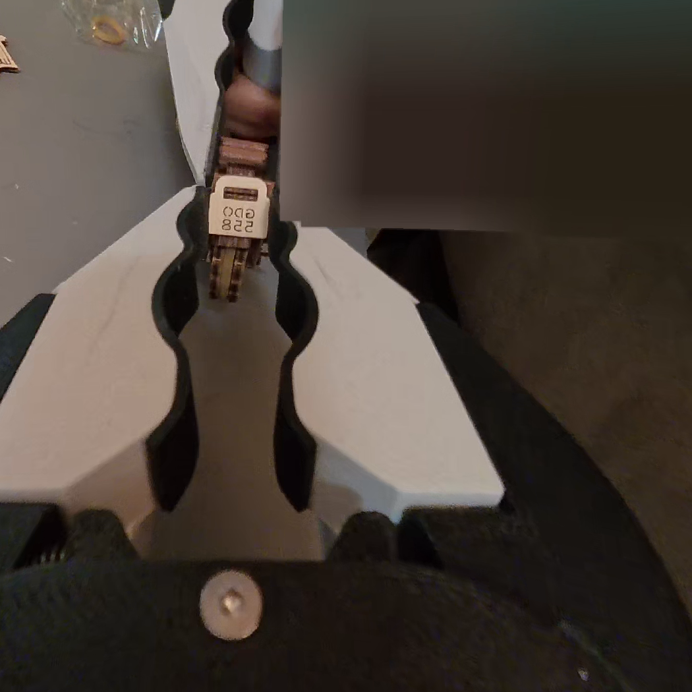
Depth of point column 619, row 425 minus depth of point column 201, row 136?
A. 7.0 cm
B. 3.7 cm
A
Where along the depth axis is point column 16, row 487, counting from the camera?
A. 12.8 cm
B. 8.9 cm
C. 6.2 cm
C
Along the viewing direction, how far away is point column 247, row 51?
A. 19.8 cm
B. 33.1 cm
A
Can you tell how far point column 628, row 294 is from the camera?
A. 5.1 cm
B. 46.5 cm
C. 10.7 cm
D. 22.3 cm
D
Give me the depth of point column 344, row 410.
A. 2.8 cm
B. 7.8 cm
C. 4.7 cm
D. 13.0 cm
B
